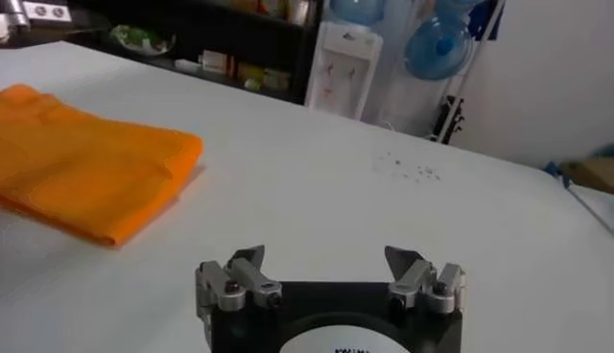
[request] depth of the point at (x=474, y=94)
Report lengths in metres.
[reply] 1.777 metres
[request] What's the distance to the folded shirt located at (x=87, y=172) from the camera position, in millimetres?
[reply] 339 millimetres
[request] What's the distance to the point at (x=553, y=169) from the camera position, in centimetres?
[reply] 173.6 centimetres
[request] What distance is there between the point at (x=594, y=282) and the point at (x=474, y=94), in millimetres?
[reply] 1621 millimetres
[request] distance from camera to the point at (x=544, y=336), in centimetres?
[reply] 30.1 centimetres
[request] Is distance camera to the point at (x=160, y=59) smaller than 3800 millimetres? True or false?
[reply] true
